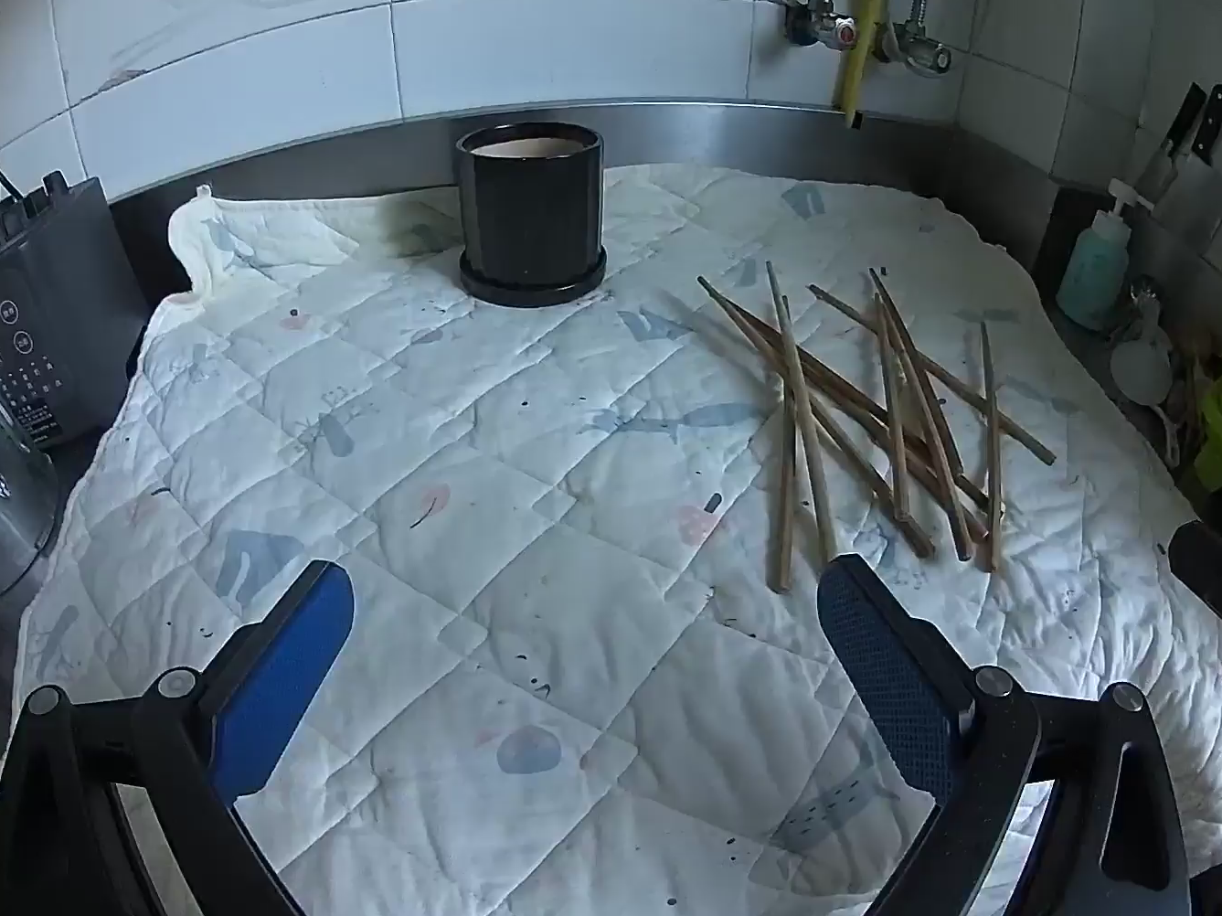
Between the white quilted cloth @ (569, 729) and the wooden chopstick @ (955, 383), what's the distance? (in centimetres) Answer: 32.4
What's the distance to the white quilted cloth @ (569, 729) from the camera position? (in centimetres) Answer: 18.2
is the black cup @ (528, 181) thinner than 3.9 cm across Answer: No.
